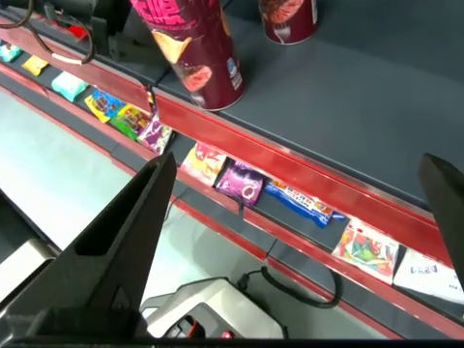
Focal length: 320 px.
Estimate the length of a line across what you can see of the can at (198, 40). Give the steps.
True size ≈ 6.0 cm
Opposite edges: (168, 60), (226, 23)
Size in the image = √((226 − 168)² + (60 − 23)²) = 69 px
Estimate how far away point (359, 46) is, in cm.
35.3
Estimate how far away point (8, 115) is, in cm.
173.7
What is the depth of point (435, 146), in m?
0.28
